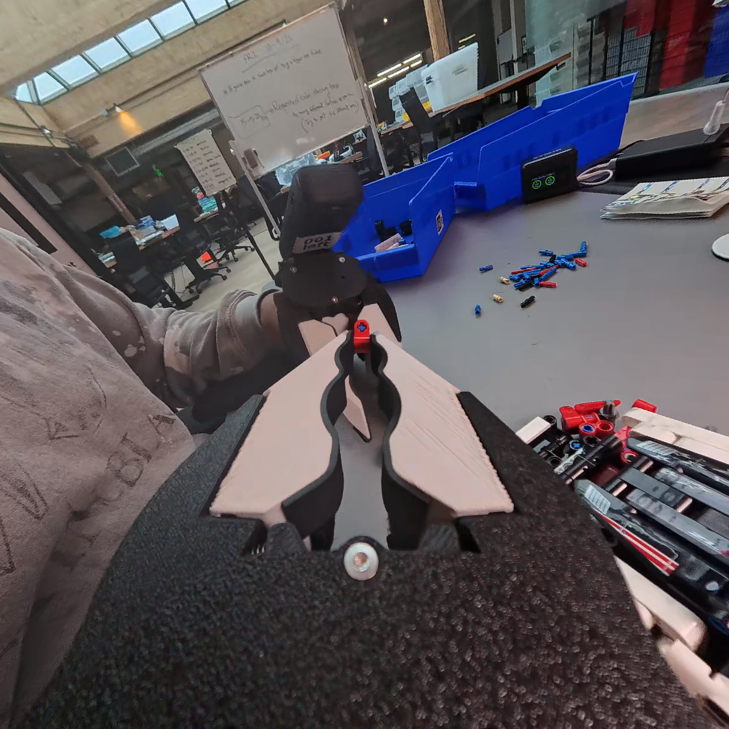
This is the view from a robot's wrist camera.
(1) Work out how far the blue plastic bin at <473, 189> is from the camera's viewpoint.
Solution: 55.1 cm
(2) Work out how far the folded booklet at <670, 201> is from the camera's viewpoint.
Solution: 32.9 cm
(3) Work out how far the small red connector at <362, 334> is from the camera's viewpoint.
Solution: 14.0 cm
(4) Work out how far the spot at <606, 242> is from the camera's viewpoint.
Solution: 34.0 cm
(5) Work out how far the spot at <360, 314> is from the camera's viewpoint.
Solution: 25.4 cm
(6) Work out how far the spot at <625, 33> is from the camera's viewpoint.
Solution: 355.3 cm
